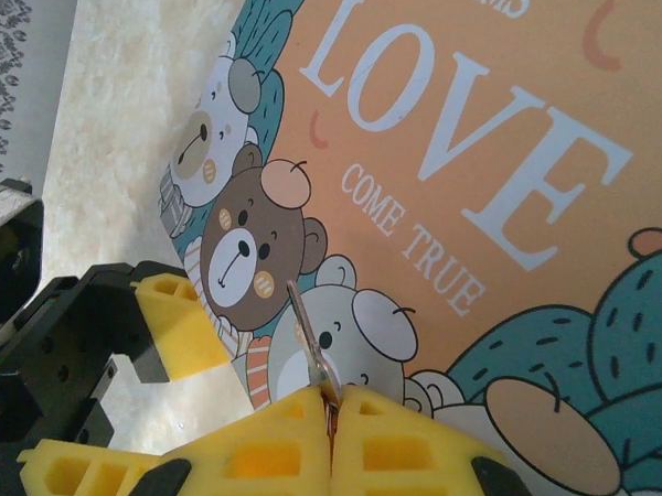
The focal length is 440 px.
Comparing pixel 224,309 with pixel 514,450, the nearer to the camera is pixel 514,450.
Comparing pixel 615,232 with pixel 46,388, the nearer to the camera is pixel 615,232.
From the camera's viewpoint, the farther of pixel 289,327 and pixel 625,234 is pixel 289,327.
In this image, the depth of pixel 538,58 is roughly 8 cm.
